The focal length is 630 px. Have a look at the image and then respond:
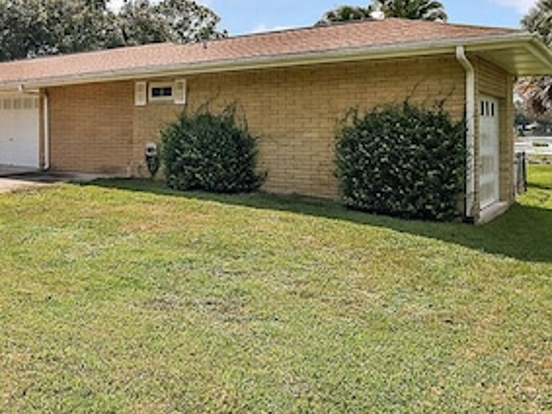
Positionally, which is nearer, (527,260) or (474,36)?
(527,260)

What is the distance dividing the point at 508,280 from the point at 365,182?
3.61 m

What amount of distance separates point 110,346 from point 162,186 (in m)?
8.38

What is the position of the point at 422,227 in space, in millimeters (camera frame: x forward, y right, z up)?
(8946, 1939, -236)

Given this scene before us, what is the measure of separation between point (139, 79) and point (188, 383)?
10.5 m

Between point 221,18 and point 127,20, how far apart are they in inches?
364

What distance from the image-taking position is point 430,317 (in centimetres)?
523

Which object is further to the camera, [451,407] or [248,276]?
[248,276]

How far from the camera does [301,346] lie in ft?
14.5

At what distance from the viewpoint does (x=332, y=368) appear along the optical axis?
13.4 ft

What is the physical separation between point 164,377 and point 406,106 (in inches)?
275

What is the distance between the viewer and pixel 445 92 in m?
9.67

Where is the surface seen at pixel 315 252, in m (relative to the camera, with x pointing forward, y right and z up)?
(7.22, 0.40, -0.48)

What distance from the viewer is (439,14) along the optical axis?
2304 centimetres

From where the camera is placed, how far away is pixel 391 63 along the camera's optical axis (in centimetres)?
1009

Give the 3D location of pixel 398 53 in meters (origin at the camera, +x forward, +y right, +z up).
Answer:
(9.38, 1.78, 2.28)

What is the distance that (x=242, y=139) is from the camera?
11704 millimetres

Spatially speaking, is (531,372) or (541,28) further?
(541,28)

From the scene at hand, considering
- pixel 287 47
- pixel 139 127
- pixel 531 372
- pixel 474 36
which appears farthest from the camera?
pixel 139 127

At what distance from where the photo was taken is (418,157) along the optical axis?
9.48 metres

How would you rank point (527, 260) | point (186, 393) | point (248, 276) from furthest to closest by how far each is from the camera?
point (527, 260), point (248, 276), point (186, 393)

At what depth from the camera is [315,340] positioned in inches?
179

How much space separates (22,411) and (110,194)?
26.8 feet
